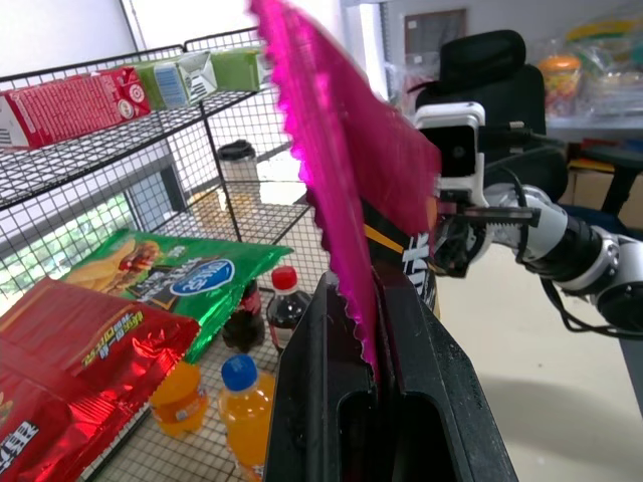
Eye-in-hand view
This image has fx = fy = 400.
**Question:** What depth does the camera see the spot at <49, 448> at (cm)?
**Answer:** It's 19.3 cm away.

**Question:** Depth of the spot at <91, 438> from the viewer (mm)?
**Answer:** 197 mm.

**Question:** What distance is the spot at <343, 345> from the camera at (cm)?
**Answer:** It's 6.6 cm away.

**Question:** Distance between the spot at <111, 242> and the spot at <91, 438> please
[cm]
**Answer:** Approximately 23.4 cm.

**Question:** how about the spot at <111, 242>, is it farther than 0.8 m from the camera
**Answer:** No.

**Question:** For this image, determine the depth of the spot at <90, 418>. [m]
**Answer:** I'd say 0.202 m.

